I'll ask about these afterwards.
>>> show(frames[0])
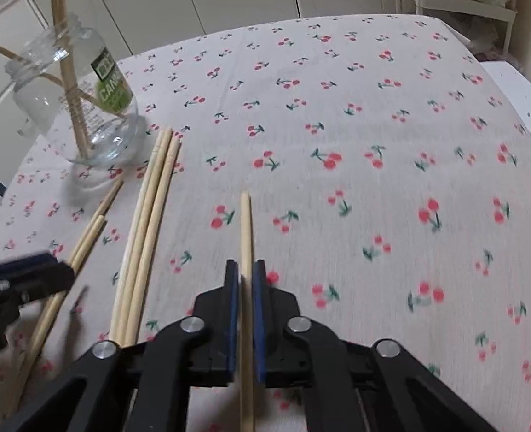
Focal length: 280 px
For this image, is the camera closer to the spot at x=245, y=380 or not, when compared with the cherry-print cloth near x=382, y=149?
yes

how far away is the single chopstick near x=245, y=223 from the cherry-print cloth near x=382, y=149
~91 mm

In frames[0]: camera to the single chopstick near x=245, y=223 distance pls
~147 mm

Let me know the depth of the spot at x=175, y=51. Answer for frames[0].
~281 mm

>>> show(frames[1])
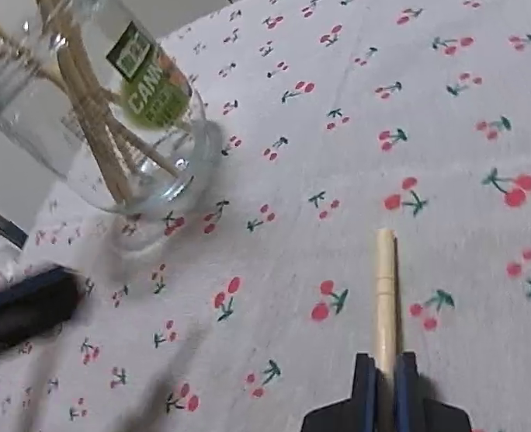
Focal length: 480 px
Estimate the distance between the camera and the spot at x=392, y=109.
~185 mm

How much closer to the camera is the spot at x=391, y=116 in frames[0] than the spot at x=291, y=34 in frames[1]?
109 mm

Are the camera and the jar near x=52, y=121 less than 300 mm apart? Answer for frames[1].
yes

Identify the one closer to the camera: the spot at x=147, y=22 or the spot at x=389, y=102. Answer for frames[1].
the spot at x=389, y=102

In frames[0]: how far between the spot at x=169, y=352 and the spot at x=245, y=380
~57 mm

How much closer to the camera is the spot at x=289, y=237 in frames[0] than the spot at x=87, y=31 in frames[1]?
46 mm

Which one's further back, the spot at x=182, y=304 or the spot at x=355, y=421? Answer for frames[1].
the spot at x=182, y=304

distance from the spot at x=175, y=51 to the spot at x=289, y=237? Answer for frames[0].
~273 mm

